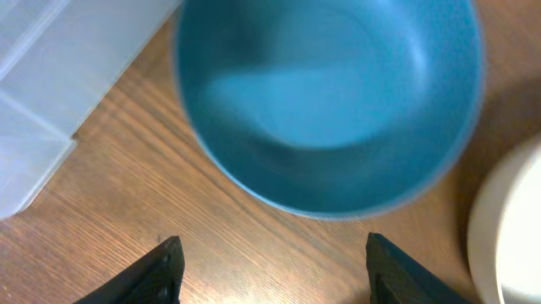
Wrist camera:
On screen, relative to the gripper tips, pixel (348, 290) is lower.
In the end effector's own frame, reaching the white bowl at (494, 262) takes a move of 16 cm right, 8 cm down and 7 cm forward.
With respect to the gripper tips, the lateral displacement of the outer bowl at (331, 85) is 5 cm right.
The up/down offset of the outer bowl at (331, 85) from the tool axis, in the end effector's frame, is 3 cm up.
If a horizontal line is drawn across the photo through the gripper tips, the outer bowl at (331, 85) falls above it.
